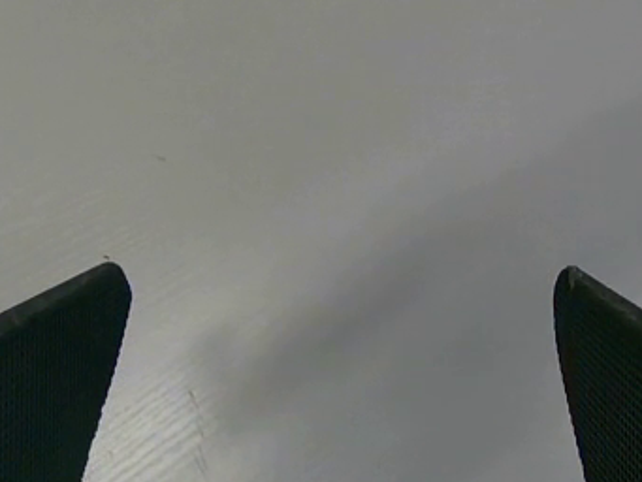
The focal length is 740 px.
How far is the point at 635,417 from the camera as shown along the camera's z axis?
0.342ft

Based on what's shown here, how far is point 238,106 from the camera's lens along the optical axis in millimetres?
383

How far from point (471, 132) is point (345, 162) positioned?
0.070 meters

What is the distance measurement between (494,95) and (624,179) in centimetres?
8.4

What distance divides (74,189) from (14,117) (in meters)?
0.047

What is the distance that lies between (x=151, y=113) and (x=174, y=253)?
2.83 inches

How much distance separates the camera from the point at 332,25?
395 mm

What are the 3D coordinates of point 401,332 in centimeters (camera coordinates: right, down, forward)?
(3.8, 4.6, 37.2)

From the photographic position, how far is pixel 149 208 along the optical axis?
369mm

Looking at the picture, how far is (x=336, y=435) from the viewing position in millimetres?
360

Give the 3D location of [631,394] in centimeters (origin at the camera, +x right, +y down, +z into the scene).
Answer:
(4.4, 2.2, 10.6)

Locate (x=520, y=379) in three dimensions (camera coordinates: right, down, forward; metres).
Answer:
(0.098, 0.069, 0.373)

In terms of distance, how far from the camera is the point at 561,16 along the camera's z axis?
1.342 feet

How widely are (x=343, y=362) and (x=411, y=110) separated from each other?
0.443ft

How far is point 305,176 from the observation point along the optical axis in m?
0.380

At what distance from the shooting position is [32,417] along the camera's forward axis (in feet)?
0.374

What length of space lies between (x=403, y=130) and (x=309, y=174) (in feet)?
0.181

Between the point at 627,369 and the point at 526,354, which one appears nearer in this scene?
the point at 627,369

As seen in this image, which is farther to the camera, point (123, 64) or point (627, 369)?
point (123, 64)

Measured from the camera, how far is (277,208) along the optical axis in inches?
14.79

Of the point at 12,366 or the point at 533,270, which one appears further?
the point at 533,270
